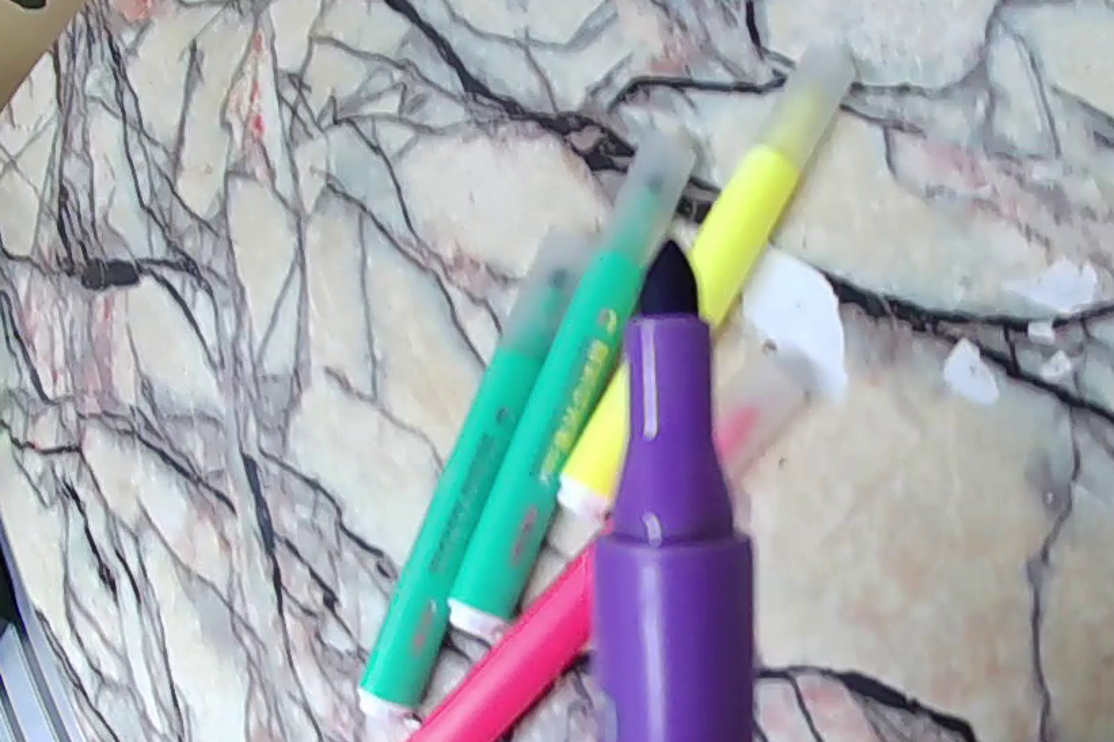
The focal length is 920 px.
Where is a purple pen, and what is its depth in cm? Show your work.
Position in the image: (675, 573)
Opposite edges: (593, 630), (752, 628)
Span in the image = √((752 - 593)² + (630 - 628)²) = 159 px
Physical span ≈ 1.3 cm
Distance from the camera = focal length × physical span / span in the image = 920 × 1.3 / 159 = 7.5 cm
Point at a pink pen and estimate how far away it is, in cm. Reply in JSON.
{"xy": [542, 646], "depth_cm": 19.1}
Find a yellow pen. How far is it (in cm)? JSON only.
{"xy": [752, 201], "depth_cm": 22.0}
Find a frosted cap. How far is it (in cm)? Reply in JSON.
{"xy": [806, 105], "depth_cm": 22.8}
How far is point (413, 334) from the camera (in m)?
0.252
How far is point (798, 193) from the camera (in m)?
0.230
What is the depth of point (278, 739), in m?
0.215
